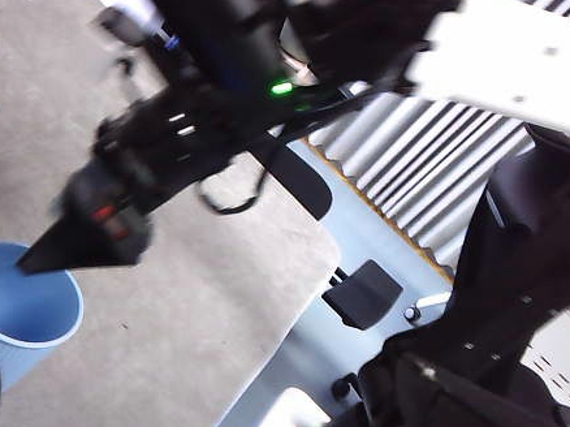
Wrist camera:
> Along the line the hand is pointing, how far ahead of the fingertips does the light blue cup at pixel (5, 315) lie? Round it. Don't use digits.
Twenty-seven centimetres
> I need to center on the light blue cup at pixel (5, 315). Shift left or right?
Left
